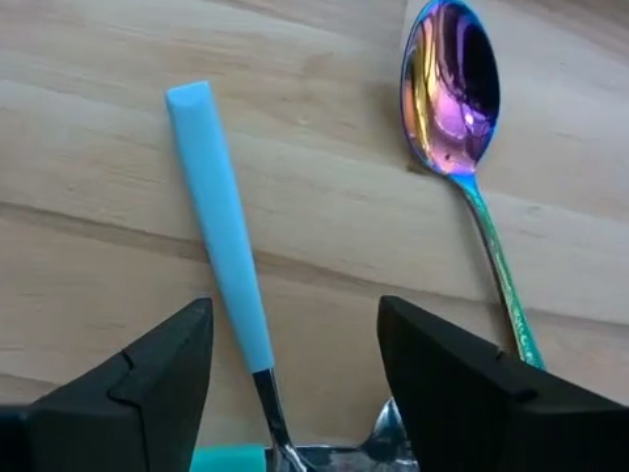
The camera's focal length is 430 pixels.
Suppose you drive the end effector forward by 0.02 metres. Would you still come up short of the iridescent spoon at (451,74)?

Yes

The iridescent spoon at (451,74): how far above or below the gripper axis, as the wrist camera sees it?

Up by 0.059 metres

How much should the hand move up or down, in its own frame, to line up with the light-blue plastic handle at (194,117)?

Up by 0.047 metres

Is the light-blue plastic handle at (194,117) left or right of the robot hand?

Left

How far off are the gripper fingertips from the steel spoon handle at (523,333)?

Around 0.081 metres

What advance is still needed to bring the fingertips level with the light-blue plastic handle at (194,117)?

Around 0.032 metres

